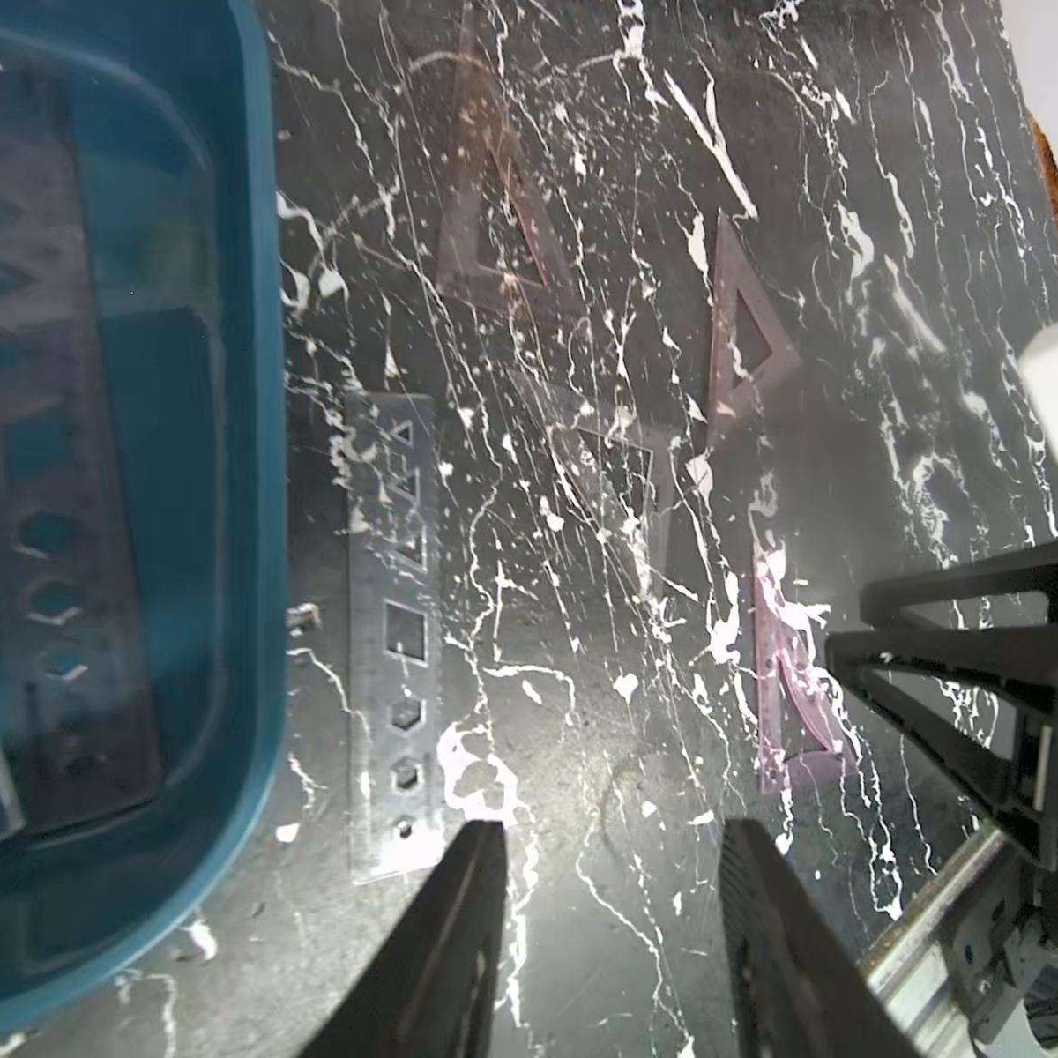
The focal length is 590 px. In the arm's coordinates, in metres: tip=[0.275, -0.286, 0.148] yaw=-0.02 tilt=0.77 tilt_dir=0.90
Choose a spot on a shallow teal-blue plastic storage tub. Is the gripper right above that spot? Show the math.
Shallow teal-blue plastic storage tub: at (40, 365)
Where the gripper would land: (421, 709)
Error right in the image ~ -0.110 m
Error up in the image ~ 0.101 m
Image right, in the arm's axes = (cos(yaw), sin(yaw)) = (cos(-0.02), sin(-0.02)) = (1.000, -0.020)
Image up, in the arm's axes = (-sin(yaw), cos(yaw)) = (0.020, 1.000)
Move = error right * image right + error up * image up = -0.110 * (1.000, -0.020) + 0.101 * (0.020, 1.000) = (-0.108, 0.103) m
New position = tip + move = (0.275, -0.286) + (-0.108, 0.103) = (0.167, -0.183) m
Distance to move = sqrt((-0.108)**2 + 0.103**2) = 0.149 m
Lined up (within 0.02 m)? 0.149 >= 0.02, so no
